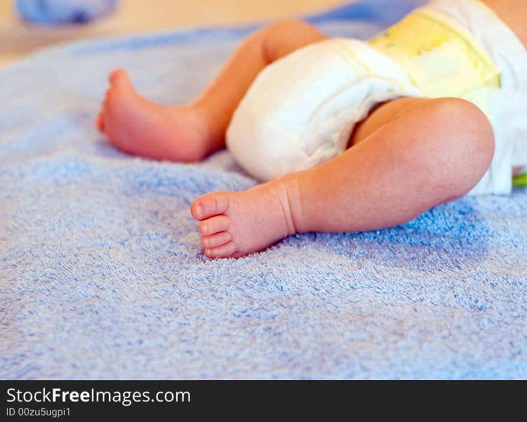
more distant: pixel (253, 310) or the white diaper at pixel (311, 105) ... The white diaper at pixel (311, 105)
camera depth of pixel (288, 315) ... 18.7 in
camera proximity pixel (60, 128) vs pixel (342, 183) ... Pixel (342, 183)
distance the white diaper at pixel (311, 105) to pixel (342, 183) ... 3.4 in
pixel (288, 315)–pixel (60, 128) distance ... 13.1 in
